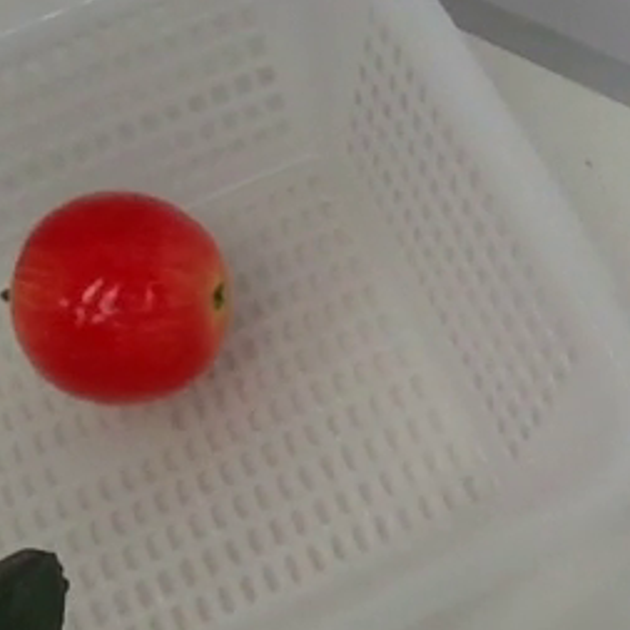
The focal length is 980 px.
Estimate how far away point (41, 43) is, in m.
0.36
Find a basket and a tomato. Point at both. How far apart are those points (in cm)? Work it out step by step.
Basket: at (511, 207), depth ≈ 31.5 cm
Tomato: at (118, 297), depth ≈ 34.0 cm
Gap in the image plane ≈ 13.6 cm
Depth gap = 34.0 − 31.5 = 2.5 cm
Distance = √(gap in the image plane² + depth gap²) = √(13.6² + 2.5²) = 13.8 cm
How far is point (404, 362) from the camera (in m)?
0.40
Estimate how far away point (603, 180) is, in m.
0.43
